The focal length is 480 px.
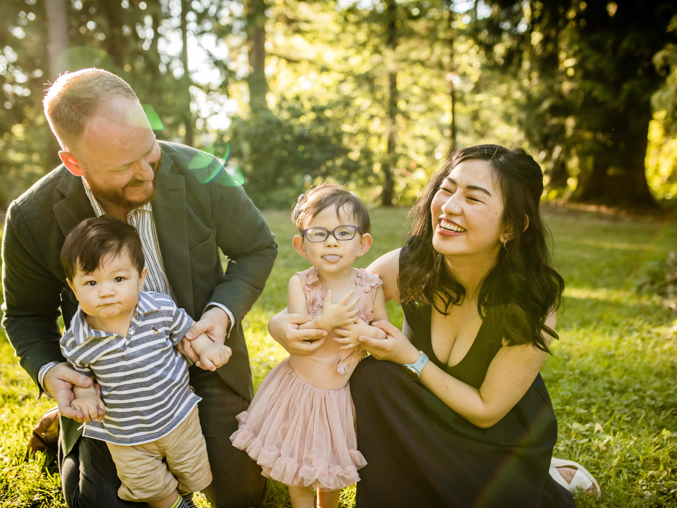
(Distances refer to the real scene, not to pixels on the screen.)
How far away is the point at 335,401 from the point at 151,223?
119cm

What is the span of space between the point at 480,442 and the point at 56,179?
7.26 ft

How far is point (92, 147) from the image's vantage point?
200cm

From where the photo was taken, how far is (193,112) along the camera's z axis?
12580 mm

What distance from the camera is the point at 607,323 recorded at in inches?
183

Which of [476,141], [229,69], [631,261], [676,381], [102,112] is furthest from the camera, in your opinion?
[476,141]

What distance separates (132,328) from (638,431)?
2.98m

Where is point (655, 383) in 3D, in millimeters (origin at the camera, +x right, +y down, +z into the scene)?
(2295, 939, 3434)

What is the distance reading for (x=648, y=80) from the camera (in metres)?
9.22

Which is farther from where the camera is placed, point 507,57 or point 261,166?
point 261,166

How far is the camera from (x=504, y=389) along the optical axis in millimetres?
2006

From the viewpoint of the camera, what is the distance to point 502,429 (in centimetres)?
209

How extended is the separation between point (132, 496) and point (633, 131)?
11.7 metres

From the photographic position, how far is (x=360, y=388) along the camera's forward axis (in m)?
2.13

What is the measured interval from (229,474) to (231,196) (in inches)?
54.1

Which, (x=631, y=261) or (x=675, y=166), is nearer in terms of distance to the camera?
(x=631, y=261)

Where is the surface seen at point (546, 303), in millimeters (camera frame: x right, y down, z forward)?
(900, 215, 2054)

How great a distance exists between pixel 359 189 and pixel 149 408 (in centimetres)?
1359

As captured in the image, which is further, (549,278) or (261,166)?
(261,166)

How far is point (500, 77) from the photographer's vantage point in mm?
12268

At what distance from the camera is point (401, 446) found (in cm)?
205

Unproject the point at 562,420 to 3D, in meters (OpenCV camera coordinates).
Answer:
(1.46, 1.08, 3.10)

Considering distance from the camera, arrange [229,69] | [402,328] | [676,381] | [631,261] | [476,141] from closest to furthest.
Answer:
1. [402,328]
2. [676,381]
3. [631,261]
4. [229,69]
5. [476,141]
